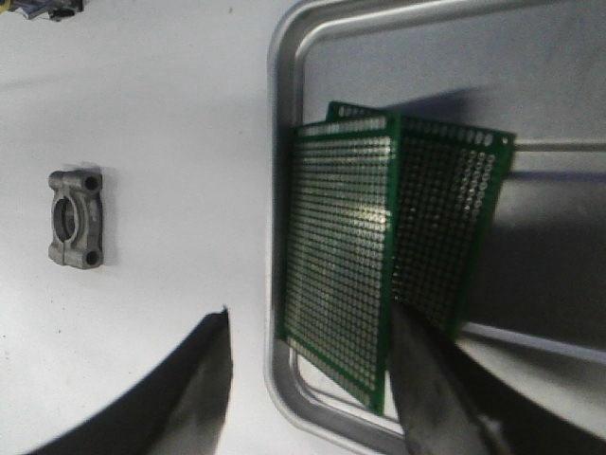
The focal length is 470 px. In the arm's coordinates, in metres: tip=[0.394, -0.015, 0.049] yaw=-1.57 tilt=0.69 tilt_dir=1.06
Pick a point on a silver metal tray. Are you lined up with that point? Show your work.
Silver metal tray: at (512, 65)
Spot straight below the gripper: (356, 324)
Gap right in the image: about 0.038 m
Gap up in the image: about 0.069 m
Image right, in the arm's axes = (cos(yaw), sin(yaw)) = (cos(-1.57), sin(-1.57)) = (0.001, -1.000)
Image up, in the arm's axes = (-sin(yaw), cos(yaw)) = (1.000, 0.001)
Move = gap right * image right + gap up * image up = 0.038 * (0.001, -1.000) + 0.069 * (1.000, 0.001) = (0.069, -0.038) m
Target = tip + move = (0.394, -0.015) + (0.069, -0.038) = (0.463, -0.053) m
Distance to move = sqrt(0.069^2 + (-0.038)^2) = 0.079 m
Lined up (within 0.02 m)? 0.079 >= 0.02, so no
